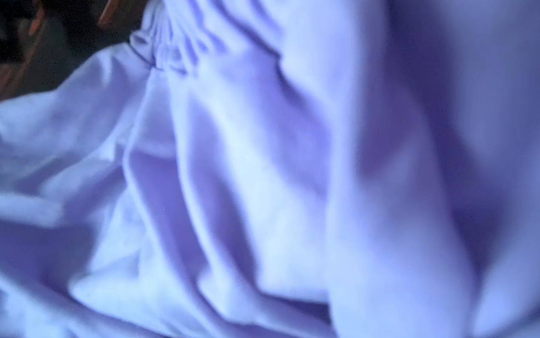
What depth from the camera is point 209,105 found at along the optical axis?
7.0cm

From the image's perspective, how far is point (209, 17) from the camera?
7.0cm

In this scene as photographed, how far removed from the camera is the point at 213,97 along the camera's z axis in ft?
0.22

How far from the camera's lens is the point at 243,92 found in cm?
6.5

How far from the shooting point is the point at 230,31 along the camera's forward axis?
0.07 meters

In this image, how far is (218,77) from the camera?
0.07 m
